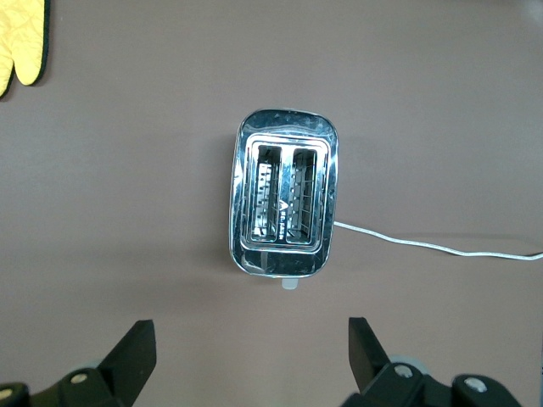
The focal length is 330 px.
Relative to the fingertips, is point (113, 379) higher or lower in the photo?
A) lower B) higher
A) lower
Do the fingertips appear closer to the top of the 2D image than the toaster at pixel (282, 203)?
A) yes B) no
B) no
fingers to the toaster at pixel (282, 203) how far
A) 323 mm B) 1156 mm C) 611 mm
A) 323 mm
